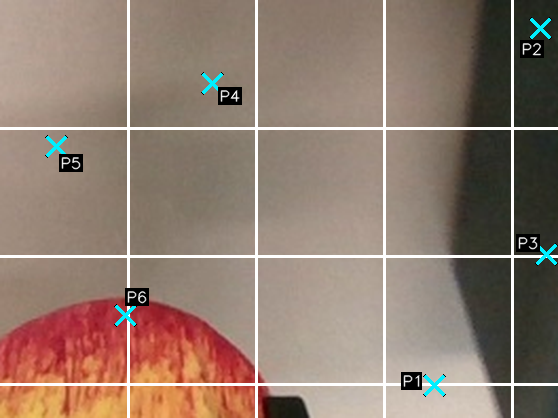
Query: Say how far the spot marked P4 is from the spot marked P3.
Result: 4.4in
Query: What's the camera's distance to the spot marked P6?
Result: 6.1in
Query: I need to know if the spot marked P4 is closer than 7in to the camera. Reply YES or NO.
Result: NO
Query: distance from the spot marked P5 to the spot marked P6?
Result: 5.0in
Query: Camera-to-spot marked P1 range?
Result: 13.8in
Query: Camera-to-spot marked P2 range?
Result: 8.2in
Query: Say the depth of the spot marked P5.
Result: 10.5in
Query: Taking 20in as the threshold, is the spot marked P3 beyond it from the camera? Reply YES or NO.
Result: NO
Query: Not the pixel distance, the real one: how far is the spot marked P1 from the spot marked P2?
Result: 7.2in
